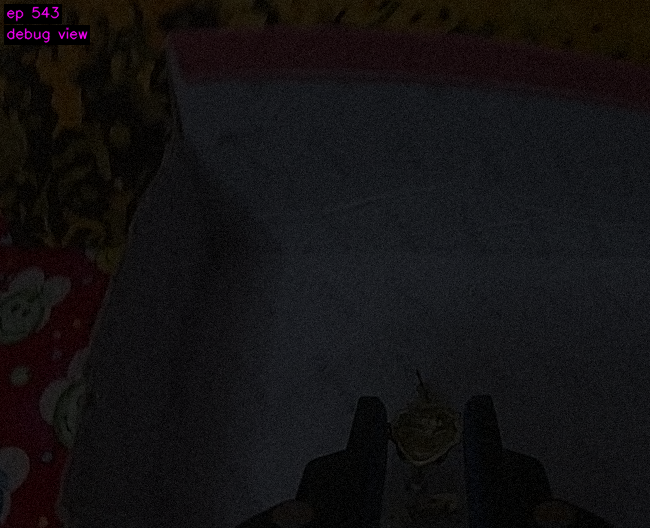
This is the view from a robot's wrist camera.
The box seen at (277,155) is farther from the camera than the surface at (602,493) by 3.7cm.
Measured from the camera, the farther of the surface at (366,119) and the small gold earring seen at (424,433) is the surface at (366,119).
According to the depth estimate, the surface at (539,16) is 14.2cm from the camera.
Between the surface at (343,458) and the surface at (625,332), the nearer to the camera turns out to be the surface at (343,458).
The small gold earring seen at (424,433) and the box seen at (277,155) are 9.6cm apart.
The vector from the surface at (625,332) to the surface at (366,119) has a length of 12.1cm.
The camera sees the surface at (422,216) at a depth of 18.5cm.
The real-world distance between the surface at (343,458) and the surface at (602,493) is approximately 8.9cm.
